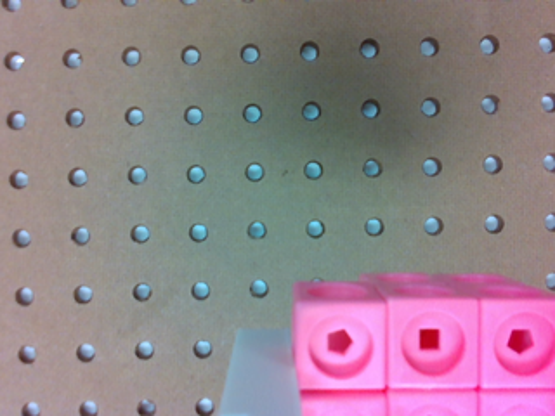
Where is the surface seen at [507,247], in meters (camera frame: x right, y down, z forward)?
(0.095, 0.017, 0.223)

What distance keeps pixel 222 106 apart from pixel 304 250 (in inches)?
2.73

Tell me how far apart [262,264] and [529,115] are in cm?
12.7

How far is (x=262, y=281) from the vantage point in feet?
0.73

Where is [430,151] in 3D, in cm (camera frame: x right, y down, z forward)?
(6.3, -2.3, 22.2)

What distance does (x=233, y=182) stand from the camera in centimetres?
22.3

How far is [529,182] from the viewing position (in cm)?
22.2

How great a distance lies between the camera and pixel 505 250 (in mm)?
223

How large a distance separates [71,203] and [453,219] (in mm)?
159

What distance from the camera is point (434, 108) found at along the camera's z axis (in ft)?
0.74

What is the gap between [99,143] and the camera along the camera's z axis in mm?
223

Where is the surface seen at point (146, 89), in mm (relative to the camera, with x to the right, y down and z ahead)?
(-55, -49, 222)

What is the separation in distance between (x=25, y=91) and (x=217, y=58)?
8.1 centimetres

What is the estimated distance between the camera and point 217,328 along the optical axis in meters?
0.22

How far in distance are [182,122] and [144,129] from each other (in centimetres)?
1.6

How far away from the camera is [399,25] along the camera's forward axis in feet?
0.73

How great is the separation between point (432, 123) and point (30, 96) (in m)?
0.17

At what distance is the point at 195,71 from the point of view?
0.729 ft
